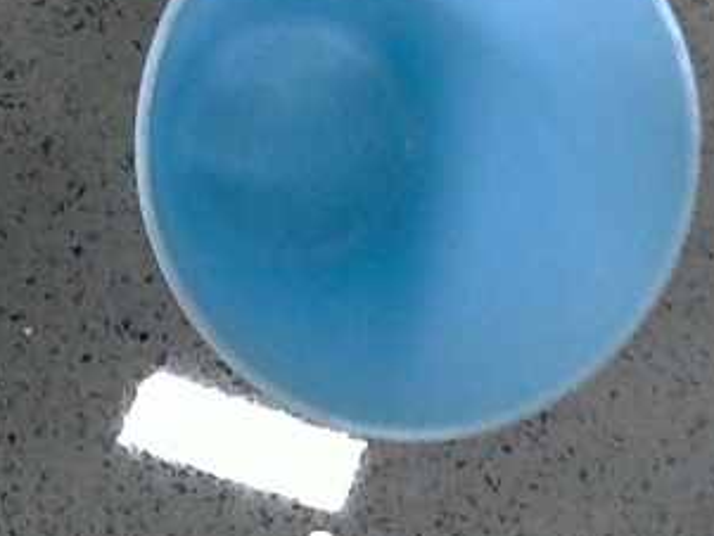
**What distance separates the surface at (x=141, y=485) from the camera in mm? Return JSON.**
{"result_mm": 198}

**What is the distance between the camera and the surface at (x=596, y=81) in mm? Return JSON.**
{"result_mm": 143}

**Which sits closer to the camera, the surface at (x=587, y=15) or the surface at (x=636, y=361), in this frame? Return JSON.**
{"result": "surface at (x=587, y=15)"}

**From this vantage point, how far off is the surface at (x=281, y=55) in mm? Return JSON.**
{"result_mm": 195}

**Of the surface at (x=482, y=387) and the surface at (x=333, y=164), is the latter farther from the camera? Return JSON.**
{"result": true}

